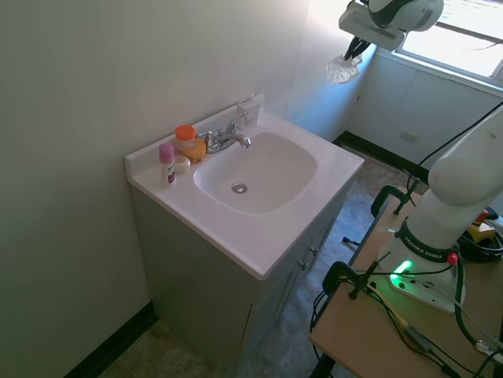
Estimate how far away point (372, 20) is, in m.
0.744
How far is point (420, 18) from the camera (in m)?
0.724
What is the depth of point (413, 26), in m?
0.744
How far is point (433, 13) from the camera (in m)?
0.721
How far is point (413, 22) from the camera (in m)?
0.732
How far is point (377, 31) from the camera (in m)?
0.898
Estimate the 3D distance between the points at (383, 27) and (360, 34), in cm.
6.4
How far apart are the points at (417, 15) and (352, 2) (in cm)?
20.0
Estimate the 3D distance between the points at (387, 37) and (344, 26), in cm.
13.3
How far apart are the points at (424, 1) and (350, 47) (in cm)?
28.8
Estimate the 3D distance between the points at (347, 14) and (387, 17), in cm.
18.5
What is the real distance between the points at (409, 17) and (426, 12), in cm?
3.8
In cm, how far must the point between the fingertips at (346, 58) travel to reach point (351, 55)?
2.9
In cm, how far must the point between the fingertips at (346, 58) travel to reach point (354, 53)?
3.8
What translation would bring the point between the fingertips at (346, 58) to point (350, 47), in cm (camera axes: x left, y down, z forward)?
0.0, -1.7, -4.2
